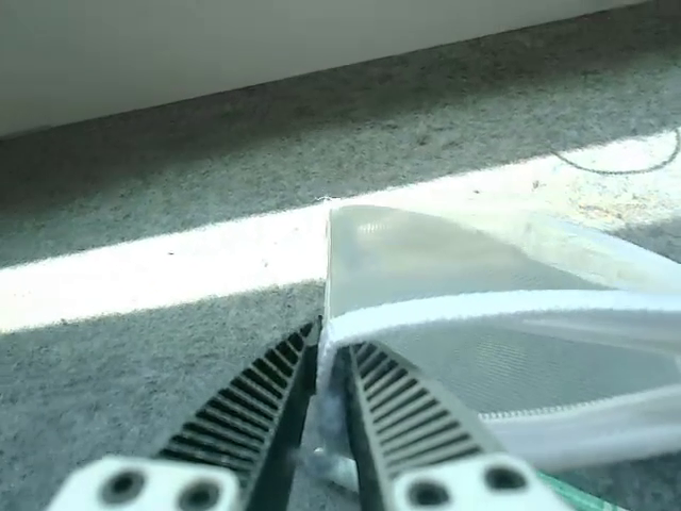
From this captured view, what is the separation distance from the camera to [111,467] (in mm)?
76

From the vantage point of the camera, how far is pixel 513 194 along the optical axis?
322 millimetres

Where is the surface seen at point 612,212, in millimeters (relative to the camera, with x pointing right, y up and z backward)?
(169, 27, -300)

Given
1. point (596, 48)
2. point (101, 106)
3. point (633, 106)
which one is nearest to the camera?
point (633, 106)

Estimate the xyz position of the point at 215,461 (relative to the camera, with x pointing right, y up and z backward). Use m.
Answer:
(-0.021, -0.036, -0.084)

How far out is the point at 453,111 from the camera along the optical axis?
1.281 ft

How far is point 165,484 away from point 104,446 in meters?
0.213

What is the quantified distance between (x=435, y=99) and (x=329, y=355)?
33.3 cm

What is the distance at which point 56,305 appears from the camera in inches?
12.59

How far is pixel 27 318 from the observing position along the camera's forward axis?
0.316 metres

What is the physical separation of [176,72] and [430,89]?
0.231 m

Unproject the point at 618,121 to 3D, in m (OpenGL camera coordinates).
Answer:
(0.204, 0.097, -0.353)

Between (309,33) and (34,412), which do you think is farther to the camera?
(309,33)

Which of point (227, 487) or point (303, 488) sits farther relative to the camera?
point (303, 488)

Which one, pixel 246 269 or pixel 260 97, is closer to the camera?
pixel 246 269

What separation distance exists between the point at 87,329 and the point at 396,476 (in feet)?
0.916

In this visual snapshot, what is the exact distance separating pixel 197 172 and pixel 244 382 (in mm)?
313

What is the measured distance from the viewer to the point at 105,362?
11.21 inches

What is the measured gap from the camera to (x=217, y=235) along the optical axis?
1.109 feet

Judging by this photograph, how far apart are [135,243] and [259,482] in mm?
300

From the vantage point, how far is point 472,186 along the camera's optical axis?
0.332 meters

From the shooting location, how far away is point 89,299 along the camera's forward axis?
12.53 inches

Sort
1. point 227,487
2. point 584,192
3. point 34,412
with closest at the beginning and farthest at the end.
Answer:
point 227,487, point 34,412, point 584,192
